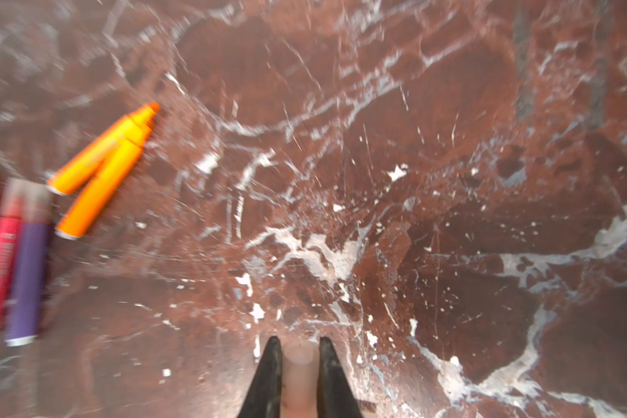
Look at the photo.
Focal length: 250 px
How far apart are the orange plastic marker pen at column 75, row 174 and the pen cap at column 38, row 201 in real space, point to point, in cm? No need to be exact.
Around 5 centimeters
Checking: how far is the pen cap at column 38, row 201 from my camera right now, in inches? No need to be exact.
Around 9 inches
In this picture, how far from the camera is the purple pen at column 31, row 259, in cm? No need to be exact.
Around 22 centimeters
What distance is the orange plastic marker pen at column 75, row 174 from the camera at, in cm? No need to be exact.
Around 23 centimeters
